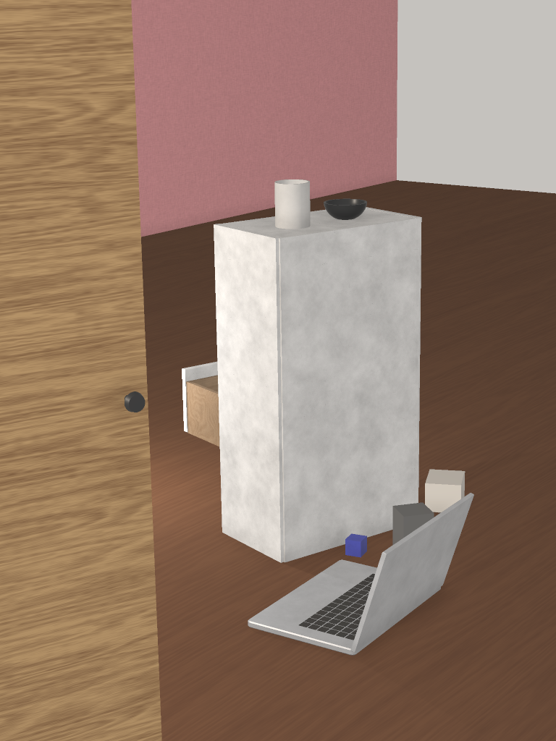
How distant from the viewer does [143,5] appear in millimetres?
6195

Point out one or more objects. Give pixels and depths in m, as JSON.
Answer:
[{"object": "cube", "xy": [355, 545], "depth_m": 2.850}, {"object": "laptop", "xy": [349, 583], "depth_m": 2.702}]

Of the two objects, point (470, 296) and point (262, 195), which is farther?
point (262, 195)

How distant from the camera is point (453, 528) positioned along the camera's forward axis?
260.1 cm

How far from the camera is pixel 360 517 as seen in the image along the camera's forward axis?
293.0 cm

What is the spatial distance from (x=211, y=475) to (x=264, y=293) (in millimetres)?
737

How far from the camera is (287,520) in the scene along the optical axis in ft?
9.238

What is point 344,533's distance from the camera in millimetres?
2914

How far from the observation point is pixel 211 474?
10.963 feet

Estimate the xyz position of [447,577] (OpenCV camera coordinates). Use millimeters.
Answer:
(323, 396, 2750)

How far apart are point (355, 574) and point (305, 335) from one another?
466 millimetres

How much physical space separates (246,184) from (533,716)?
4.957 m

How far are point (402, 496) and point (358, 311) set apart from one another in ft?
1.406

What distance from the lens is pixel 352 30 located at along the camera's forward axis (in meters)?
7.469

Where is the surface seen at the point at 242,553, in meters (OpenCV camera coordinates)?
(-0.072, 0.366, 2.883)

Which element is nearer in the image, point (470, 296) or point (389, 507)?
point (389, 507)

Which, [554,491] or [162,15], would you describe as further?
[162,15]

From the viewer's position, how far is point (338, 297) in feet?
9.105
